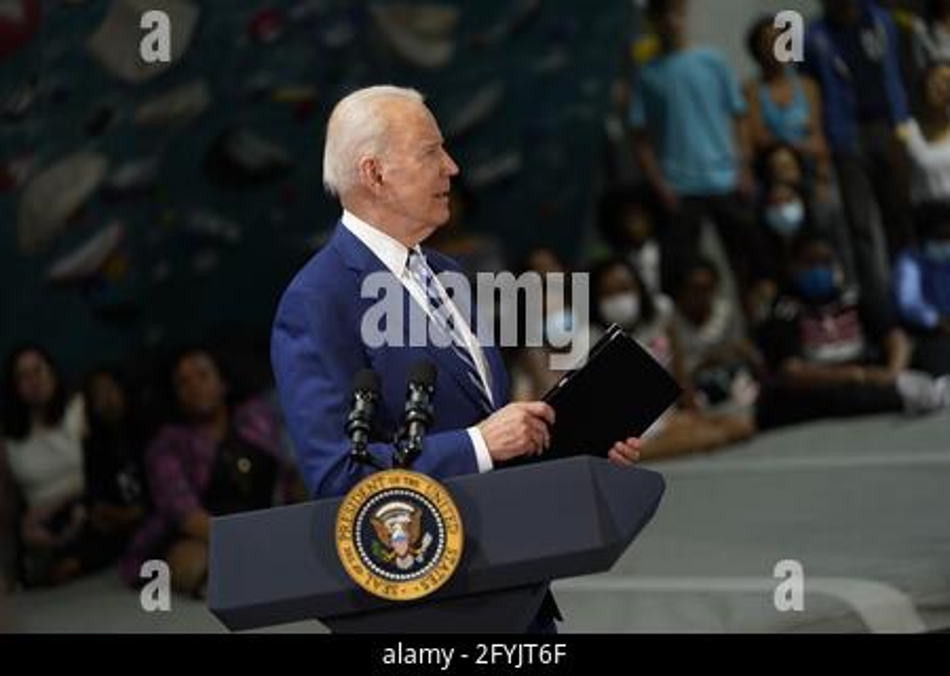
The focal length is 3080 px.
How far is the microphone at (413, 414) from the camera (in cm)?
379.9
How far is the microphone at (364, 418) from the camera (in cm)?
378.2
